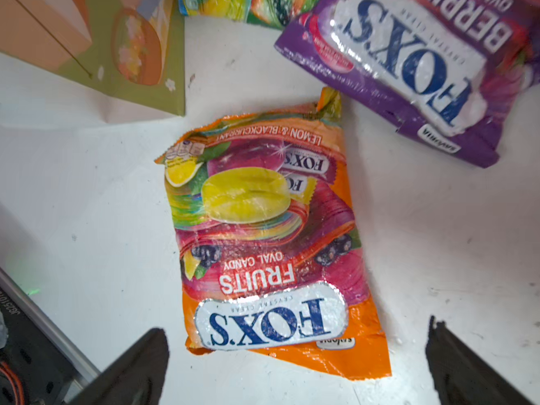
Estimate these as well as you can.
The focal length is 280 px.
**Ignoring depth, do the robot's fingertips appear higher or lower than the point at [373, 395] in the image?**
higher

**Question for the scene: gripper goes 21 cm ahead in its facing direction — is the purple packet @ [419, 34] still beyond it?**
no

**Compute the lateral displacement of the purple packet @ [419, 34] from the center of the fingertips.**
6.0 cm to the right

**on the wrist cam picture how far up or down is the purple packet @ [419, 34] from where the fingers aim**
8.9 cm up

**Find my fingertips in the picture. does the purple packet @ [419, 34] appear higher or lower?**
higher

